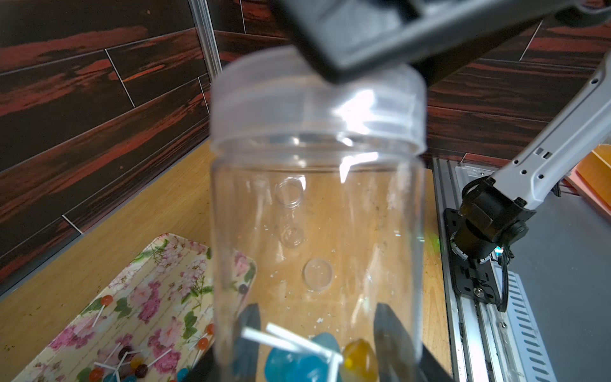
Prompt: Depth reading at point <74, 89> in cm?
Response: 38.8cm

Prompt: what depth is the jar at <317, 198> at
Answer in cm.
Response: 5.3cm

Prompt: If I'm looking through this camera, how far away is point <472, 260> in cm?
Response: 40.5cm

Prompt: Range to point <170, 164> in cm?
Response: 61.2cm

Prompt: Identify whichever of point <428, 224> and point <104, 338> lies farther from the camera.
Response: point <428, 224>

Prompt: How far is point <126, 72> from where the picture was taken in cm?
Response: 46.1cm

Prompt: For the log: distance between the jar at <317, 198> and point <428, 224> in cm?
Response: 50.6cm

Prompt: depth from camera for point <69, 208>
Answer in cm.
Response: 41.5cm

